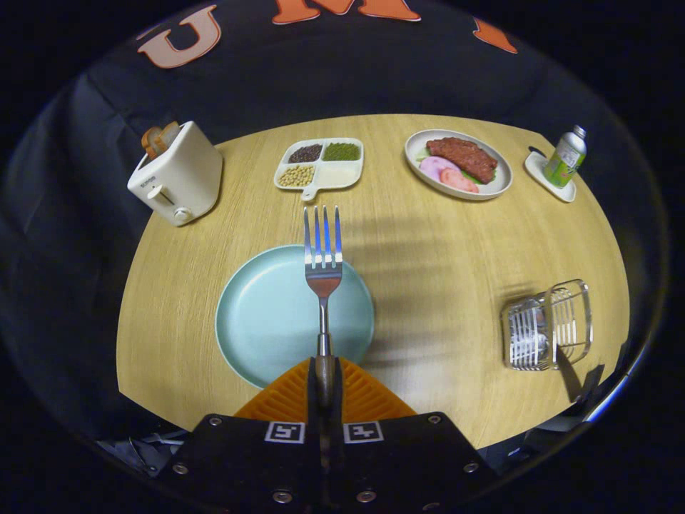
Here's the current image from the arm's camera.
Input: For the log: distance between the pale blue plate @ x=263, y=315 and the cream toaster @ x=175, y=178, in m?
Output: Estimated: 0.309 metres.
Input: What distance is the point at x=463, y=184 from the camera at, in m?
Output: 0.338 metres from the camera.
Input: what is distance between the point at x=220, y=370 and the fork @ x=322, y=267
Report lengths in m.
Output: It comes to 0.265 metres.
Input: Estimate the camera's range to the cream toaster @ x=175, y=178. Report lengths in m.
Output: That's 0.308 metres.
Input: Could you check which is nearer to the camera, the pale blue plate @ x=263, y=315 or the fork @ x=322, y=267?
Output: The fork is the nearer one.
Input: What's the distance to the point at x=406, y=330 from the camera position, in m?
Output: Estimated at 0.270 metres.
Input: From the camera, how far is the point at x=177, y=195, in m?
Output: Close to 0.338 metres.
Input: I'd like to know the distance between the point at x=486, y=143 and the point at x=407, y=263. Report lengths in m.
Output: 0.430 metres or so.
